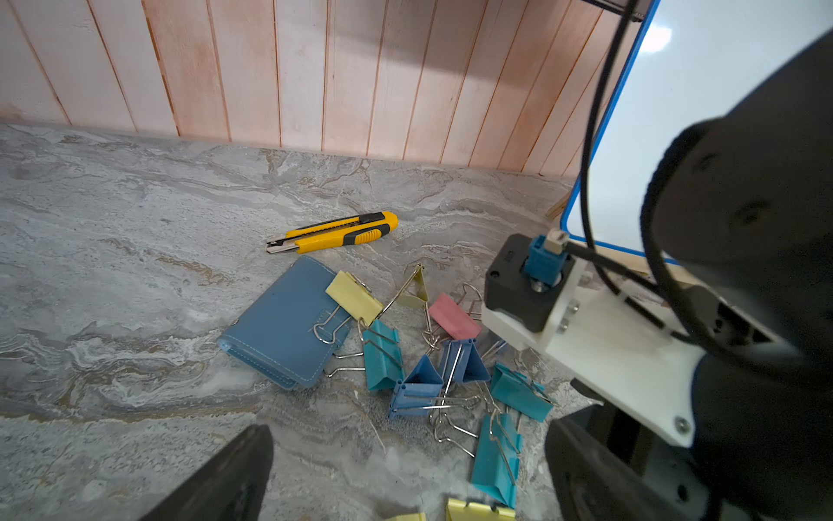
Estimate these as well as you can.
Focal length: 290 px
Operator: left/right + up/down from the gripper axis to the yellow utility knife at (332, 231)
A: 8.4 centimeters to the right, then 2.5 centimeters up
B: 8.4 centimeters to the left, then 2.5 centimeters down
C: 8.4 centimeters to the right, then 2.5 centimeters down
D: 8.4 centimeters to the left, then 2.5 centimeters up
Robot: B
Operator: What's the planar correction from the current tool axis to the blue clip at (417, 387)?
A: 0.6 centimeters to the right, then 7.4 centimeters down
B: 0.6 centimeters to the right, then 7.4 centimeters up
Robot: A
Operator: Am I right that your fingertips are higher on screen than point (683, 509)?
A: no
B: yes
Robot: B
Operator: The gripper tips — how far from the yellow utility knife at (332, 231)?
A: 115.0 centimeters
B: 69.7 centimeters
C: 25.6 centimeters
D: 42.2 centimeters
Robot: C
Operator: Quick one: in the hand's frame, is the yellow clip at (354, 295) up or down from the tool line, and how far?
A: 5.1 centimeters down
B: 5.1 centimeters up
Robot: A
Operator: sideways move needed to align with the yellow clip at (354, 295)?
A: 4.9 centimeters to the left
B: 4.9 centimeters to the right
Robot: A
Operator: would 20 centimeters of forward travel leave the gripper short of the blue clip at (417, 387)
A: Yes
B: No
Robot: B
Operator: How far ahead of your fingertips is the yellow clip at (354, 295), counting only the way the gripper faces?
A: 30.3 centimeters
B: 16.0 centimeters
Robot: B
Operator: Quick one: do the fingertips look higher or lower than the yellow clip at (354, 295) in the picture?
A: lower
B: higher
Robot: A
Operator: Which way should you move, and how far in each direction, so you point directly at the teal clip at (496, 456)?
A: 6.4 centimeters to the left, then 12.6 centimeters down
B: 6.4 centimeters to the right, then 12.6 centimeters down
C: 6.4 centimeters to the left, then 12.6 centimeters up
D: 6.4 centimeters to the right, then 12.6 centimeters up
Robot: B
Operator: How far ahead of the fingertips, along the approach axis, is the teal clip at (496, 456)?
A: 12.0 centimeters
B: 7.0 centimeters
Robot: B
